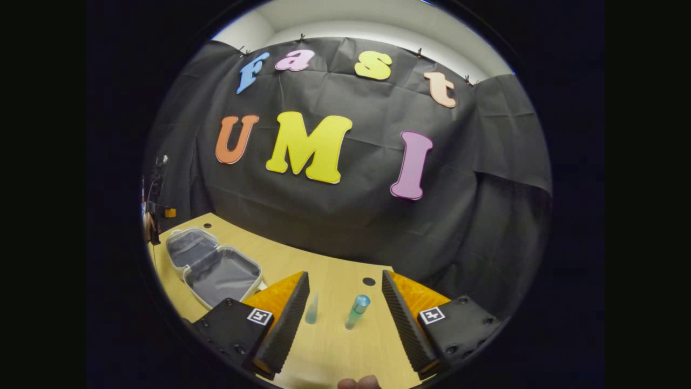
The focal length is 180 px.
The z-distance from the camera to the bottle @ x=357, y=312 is 31.0cm.
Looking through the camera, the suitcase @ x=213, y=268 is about 38.8cm away.
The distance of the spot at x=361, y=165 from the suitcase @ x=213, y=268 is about 72.1cm.
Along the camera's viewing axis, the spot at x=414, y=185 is 69.0cm out.
